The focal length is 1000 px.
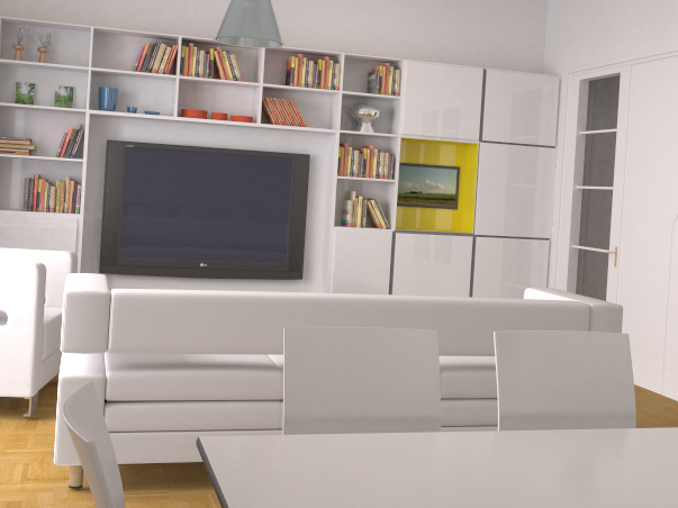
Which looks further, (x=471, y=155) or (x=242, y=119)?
(x=471, y=155)

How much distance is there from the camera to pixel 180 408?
172 inches

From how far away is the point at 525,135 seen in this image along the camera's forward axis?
8750mm

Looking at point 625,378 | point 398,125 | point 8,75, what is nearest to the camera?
point 625,378

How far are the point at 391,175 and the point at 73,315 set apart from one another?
4.65 m

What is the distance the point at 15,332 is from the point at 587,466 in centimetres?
389

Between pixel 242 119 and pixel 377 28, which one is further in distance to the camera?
pixel 377 28

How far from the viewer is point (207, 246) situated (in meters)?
8.38

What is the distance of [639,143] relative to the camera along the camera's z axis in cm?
747

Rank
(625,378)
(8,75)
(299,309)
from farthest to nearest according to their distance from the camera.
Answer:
1. (8,75)
2. (299,309)
3. (625,378)

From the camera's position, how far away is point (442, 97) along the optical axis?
28.0 feet

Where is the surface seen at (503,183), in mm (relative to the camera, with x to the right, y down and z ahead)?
(1454, -622, 8733)

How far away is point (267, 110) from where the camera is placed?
8.28 metres

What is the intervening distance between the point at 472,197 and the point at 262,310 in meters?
4.65

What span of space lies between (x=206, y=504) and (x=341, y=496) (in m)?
2.34

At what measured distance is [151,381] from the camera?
171 inches

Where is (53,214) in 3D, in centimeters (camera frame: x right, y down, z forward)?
(-219, -31, 788)

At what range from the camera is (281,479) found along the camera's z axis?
7.02 feet

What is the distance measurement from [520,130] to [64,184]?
3.86 metres

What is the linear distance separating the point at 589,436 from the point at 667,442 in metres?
0.20

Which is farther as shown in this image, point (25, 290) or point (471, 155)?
point (471, 155)

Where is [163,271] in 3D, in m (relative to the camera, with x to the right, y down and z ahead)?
(-1.43, 0.14, 8.32)

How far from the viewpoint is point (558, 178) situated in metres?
8.79
